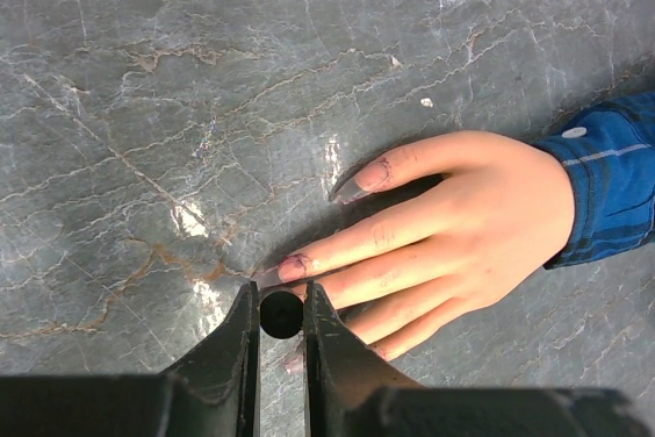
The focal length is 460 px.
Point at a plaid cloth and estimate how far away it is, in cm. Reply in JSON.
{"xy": [605, 147], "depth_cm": 23.1}
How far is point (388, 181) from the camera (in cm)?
20.5
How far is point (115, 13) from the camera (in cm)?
15.6
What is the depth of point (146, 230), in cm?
17.1
